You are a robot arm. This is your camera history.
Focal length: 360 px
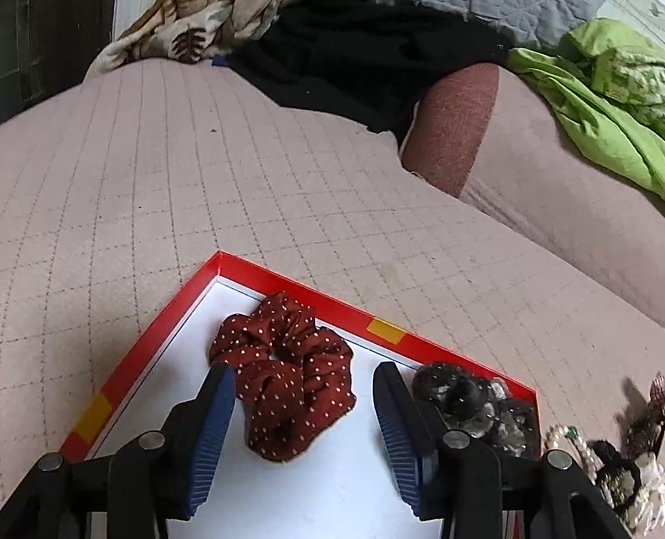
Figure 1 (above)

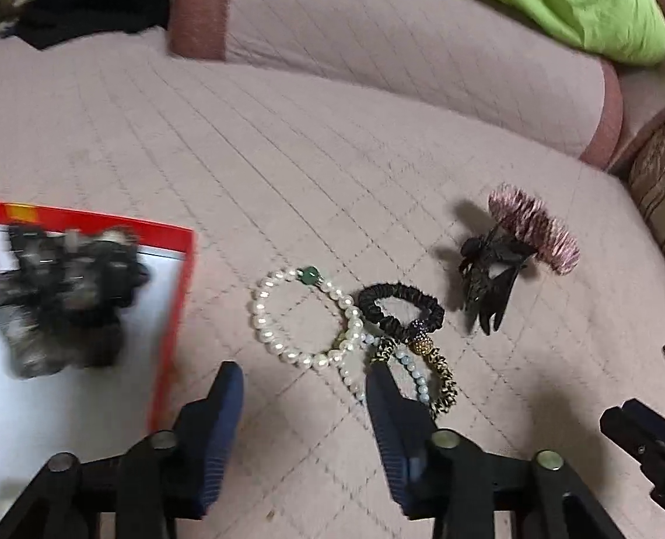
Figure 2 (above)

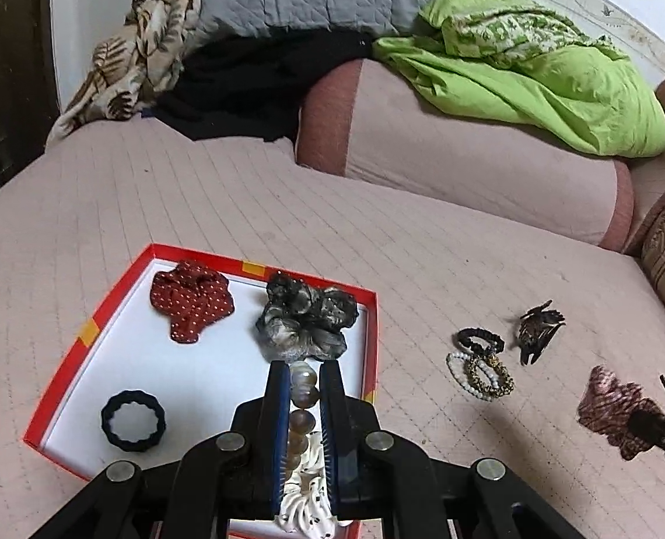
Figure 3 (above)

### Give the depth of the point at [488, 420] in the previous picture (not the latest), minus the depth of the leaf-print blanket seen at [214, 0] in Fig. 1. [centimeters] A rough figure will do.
-27

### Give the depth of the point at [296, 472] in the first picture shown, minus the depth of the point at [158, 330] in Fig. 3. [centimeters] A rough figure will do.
-15

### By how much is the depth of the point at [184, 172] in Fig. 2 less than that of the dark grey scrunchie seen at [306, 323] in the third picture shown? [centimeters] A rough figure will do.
5

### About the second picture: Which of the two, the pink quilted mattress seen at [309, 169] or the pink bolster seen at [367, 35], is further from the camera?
pink bolster

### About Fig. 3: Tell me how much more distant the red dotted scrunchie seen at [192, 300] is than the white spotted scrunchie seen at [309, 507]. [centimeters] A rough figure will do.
12

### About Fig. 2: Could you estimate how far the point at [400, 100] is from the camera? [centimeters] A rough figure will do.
43

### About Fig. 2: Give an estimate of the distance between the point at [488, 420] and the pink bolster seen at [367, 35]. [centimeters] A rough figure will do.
46

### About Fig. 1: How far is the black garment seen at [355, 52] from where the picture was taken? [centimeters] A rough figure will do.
49

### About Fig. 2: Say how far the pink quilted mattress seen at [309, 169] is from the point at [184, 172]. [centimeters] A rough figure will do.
10

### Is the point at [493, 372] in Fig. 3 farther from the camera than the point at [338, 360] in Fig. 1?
Yep

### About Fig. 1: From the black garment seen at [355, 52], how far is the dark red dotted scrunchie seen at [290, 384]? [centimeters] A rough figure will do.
51

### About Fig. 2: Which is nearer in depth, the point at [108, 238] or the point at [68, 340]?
point at [68, 340]

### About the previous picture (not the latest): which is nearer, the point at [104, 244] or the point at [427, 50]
point at [104, 244]

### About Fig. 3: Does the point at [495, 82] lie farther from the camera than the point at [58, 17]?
Nope

